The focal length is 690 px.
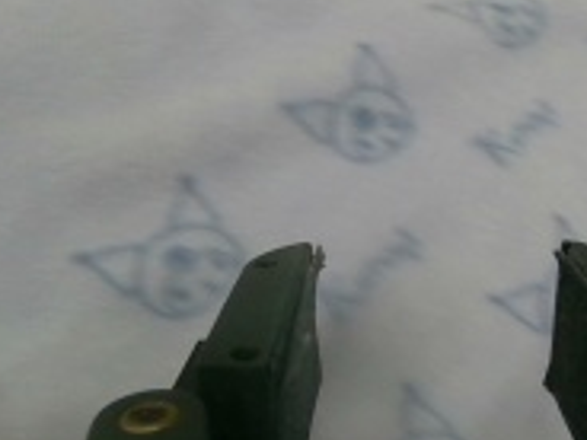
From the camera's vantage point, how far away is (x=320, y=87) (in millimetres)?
166

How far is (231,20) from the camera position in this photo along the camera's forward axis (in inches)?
6.84

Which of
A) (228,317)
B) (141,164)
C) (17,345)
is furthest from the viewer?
(141,164)

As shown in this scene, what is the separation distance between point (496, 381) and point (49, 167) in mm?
100

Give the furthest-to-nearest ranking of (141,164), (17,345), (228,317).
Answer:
(141,164) → (17,345) → (228,317)

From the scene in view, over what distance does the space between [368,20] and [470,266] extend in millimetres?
72

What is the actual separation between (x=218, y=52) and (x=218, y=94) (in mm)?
12

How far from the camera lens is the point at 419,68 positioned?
0.566 ft

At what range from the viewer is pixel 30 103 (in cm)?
15.5

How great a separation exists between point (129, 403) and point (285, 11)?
12.5cm

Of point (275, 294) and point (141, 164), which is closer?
point (275, 294)

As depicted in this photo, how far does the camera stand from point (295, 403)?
87mm

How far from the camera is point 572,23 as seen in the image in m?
0.187

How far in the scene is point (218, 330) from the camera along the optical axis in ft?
0.281

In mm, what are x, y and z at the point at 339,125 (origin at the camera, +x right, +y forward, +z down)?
(11, 161, -22)

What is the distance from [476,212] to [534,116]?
0.113 ft

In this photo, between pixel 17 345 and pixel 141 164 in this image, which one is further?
pixel 141 164

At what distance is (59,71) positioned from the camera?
160 millimetres

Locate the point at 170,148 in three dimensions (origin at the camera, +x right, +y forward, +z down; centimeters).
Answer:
(-2.6, 15.3, -1.5)

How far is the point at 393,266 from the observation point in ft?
0.472

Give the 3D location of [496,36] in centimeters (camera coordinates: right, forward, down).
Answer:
(5.4, 18.1, -4.9)
